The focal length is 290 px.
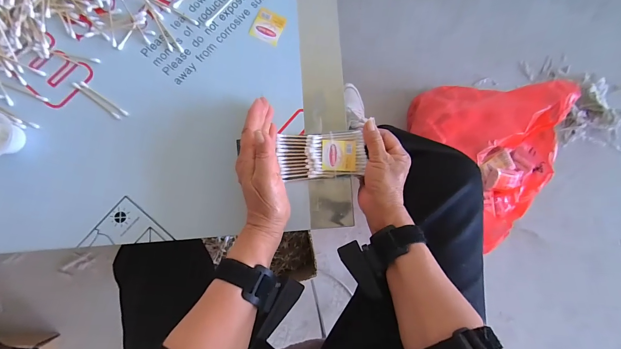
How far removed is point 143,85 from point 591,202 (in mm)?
1214

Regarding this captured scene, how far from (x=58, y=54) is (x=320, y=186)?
37.7 cm

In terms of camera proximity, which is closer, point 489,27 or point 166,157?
point 166,157

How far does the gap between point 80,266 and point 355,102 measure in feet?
2.82

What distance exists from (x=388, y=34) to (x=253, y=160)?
0.81m

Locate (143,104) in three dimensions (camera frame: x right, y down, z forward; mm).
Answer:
(-218, -91, 377)

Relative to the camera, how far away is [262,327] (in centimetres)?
30.8

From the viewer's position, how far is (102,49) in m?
0.37

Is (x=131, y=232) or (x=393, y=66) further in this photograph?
(x=393, y=66)

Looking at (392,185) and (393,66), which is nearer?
(392,185)

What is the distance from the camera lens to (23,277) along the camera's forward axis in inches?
30.00

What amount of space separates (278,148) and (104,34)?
26.6cm

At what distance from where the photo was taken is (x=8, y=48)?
35.8 centimetres

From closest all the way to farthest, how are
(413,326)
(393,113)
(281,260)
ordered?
1. (413,326)
2. (281,260)
3. (393,113)

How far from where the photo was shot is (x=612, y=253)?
88.7 cm

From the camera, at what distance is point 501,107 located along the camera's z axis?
2.327 ft

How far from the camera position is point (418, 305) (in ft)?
0.91

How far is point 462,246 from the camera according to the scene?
358 mm

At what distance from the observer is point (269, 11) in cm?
39.8

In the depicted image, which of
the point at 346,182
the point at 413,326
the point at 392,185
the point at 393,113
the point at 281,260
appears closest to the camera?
the point at 413,326

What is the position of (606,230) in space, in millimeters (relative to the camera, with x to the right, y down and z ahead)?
(905, 172, 886)

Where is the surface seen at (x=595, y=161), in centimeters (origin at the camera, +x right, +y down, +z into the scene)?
(92.0, -4.3, 93.6)

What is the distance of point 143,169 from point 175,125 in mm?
70
